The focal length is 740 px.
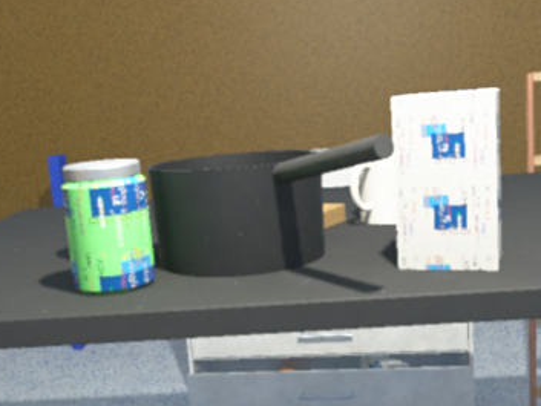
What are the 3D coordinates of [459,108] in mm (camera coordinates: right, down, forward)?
(178, -89, 709)

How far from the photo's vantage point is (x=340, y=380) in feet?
7.016

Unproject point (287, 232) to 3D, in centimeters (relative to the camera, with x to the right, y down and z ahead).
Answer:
(1.8, 3.1, 78.3)

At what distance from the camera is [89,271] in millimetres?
733

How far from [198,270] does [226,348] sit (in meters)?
1.537

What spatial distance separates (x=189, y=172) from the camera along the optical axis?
76.6 cm

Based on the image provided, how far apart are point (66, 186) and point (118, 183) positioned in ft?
0.180

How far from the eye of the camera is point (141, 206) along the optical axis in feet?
2.457

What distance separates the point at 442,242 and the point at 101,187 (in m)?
0.339

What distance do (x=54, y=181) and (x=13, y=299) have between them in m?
2.176

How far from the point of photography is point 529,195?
1.155 metres

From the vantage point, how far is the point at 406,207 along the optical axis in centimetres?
74.1

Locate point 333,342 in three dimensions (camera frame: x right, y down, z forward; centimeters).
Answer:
(19.0, 42.4, 223.5)

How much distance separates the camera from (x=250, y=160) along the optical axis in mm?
950

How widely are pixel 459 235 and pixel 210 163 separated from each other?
0.349m

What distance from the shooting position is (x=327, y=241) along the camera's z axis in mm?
924

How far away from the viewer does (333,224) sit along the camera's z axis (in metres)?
1.027
